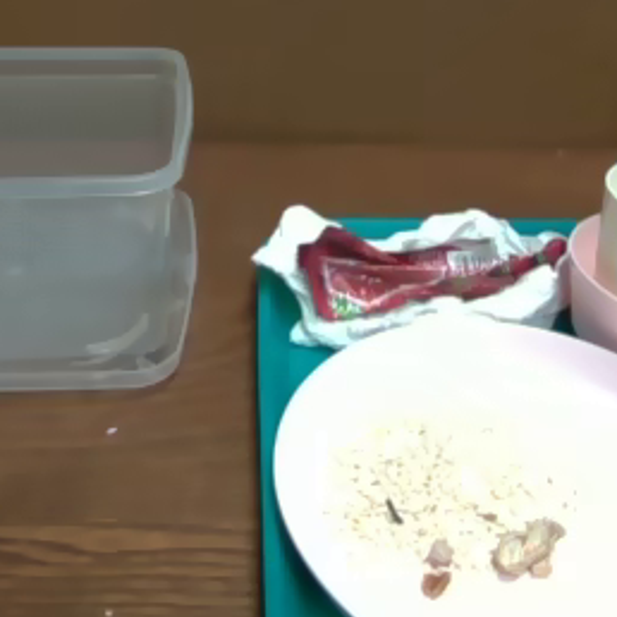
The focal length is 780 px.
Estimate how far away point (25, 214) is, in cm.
33.1
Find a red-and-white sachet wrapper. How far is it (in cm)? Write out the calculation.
Pixel: (465, 261)
Edges: (280, 275), (560, 282)
Apparent size = √((560 - 280)² + (282 - 275)²) = 280 px
Actual size ≈ 13.9 cm
Distance from the camera = focal length · actual size / apparent size = 780 · 13.9 / 280 = 38.7 cm
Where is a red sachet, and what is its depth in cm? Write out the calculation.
Pixel: (369, 280)
Edges: (304, 273), (524, 273)
Apparent size = 524 - 304 = 220 px
Actual size ≈ 11.3 cm
Distance from the camera = focal length · actual size / apparent size = 780 · 11.3 / 220 = 40.1 cm
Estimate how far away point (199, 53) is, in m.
0.580
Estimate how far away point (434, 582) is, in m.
0.266
